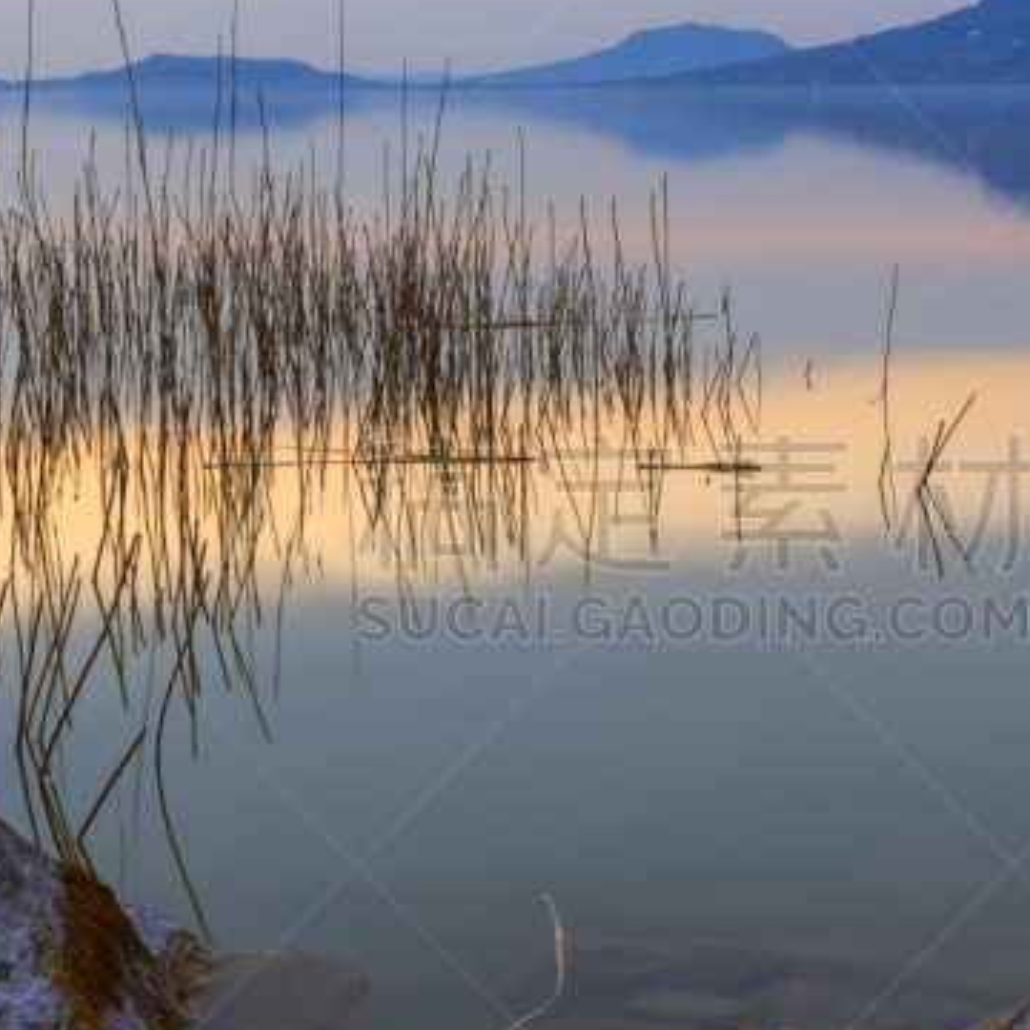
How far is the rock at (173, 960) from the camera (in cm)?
255.3
